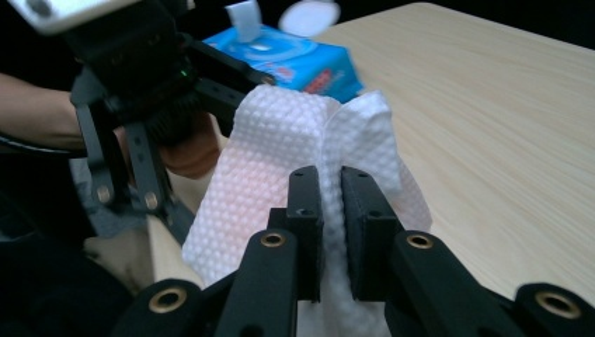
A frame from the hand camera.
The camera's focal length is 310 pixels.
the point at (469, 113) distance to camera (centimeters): 34.6
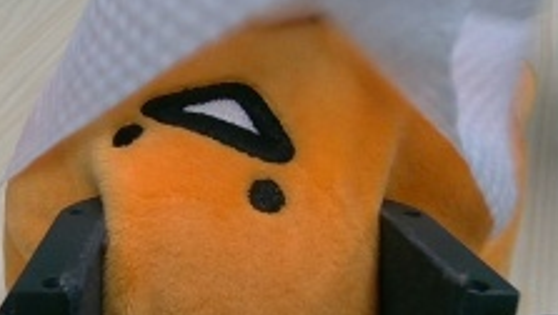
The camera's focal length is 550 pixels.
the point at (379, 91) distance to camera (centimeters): 11.5
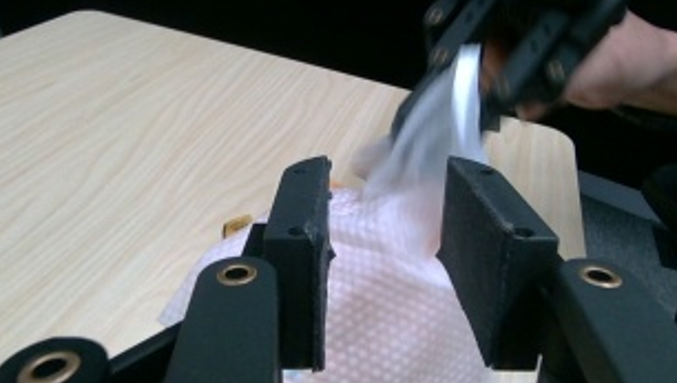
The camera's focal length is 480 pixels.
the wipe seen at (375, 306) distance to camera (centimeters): 18.0
